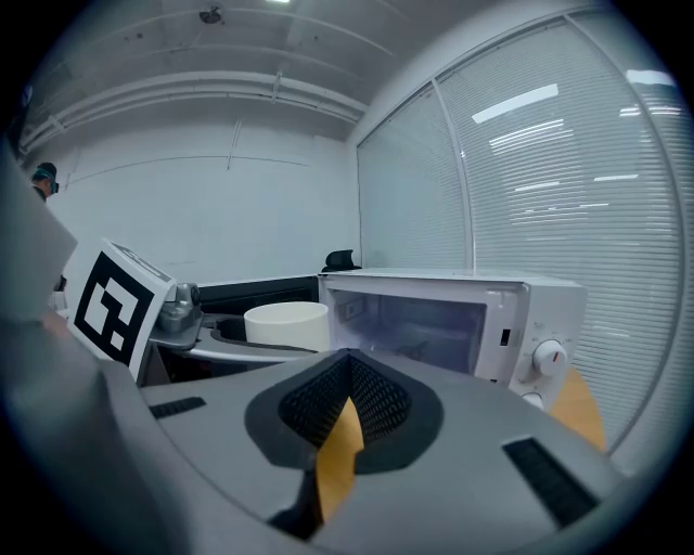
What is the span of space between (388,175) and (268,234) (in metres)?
1.30

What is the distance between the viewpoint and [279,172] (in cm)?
157.7

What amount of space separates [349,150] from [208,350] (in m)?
2.37

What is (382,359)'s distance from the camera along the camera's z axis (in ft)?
0.29

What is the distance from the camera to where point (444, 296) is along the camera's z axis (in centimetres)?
21.2

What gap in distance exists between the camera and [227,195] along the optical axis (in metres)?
1.34

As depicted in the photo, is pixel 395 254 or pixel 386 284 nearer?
pixel 386 284

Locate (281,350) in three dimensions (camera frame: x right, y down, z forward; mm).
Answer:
(-48, 54, 105)

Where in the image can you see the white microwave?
(455, 321)

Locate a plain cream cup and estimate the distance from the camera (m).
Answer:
(285, 323), 0.119 m

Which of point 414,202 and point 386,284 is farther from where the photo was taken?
point 414,202

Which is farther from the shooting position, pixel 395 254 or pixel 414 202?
pixel 395 254

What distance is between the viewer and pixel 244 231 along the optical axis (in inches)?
56.91

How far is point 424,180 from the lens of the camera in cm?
100.4

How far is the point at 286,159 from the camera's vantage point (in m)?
1.60

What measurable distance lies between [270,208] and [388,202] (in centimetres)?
119.0

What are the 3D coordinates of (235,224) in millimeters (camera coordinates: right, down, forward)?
(-1123, -489, 1403)

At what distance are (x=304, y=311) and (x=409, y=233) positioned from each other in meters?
1.19

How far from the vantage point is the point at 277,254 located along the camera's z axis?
5.263ft
